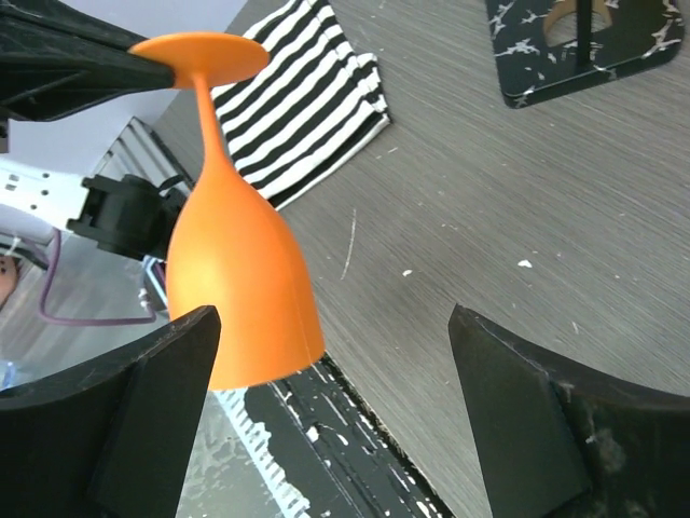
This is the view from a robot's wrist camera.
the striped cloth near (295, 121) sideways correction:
52 millimeters left
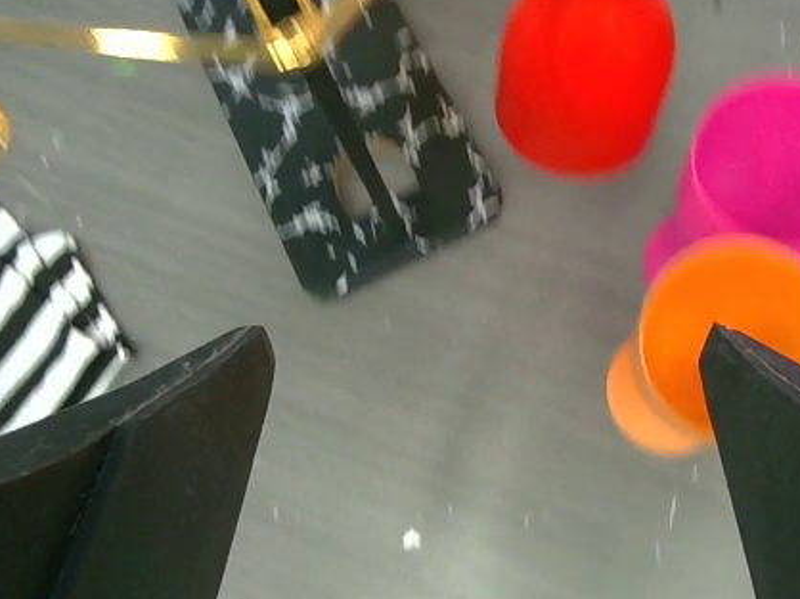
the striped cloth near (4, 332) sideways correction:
309 millimeters left
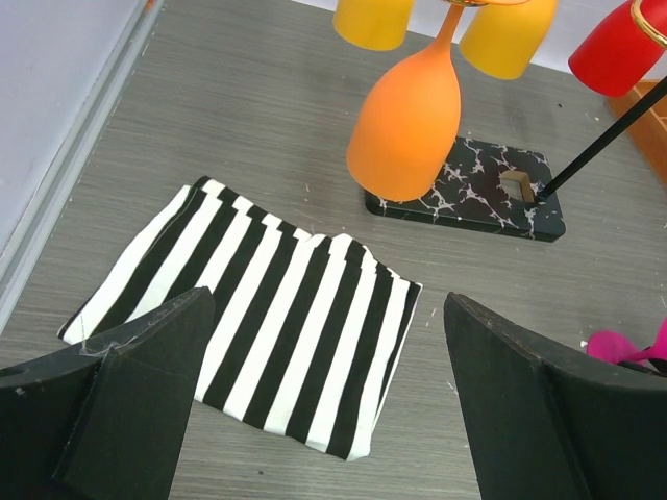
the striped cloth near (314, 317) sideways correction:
18 millimeters left
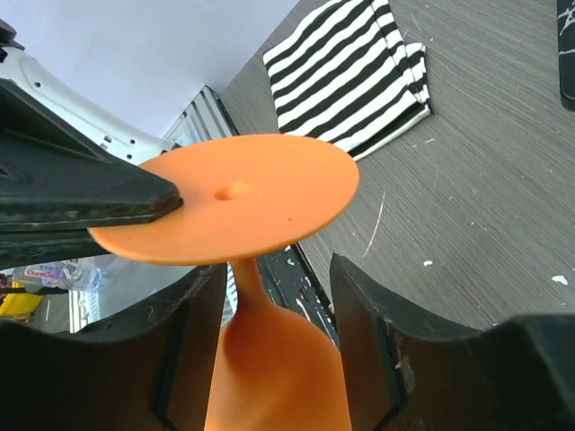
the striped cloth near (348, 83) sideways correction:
91 millimeters right
